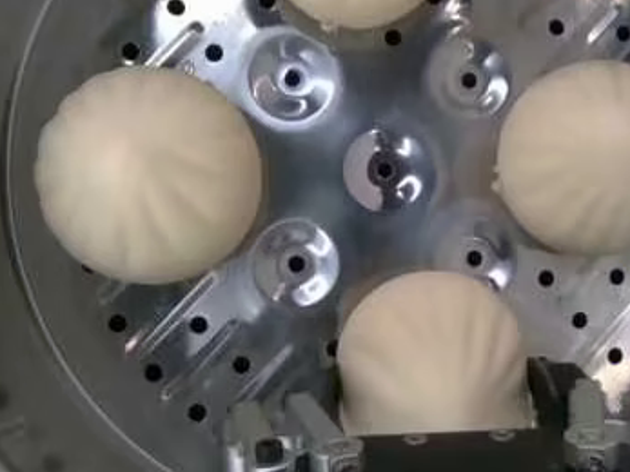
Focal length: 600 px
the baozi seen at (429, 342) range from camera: 21.9 centimetres
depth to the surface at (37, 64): 23.2 centimetres
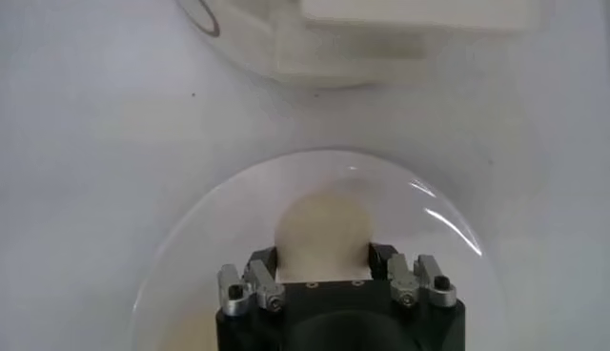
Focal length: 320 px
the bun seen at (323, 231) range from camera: 22.8 centimetres
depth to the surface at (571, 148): 33.8 centimetres
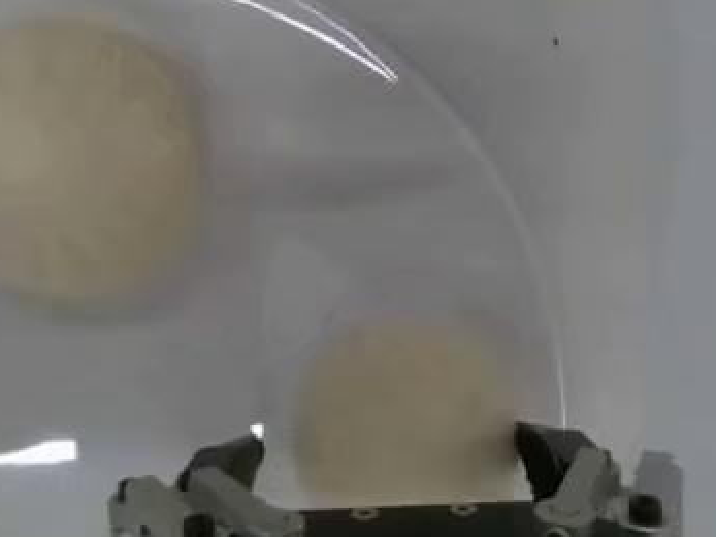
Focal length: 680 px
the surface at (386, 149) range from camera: 24.7 centimetres
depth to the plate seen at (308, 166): 24.1 centimetres
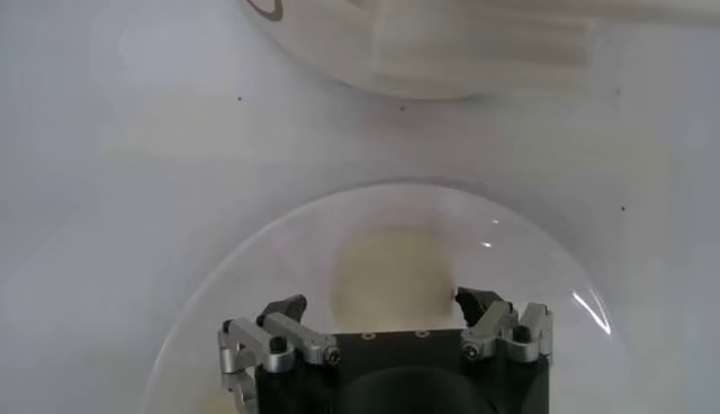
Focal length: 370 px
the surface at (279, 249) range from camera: 23.1 centimetres
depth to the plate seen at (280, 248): 23.1 centimetres
